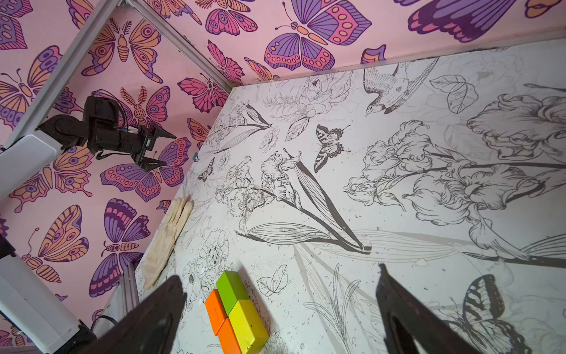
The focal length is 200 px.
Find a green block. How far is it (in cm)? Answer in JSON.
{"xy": [228, 284], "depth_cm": 33.8}
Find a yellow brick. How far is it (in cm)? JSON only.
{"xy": [250, 332], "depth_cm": 27.6}
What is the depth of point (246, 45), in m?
0.552
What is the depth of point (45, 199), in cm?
56.9
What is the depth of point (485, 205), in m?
0.198
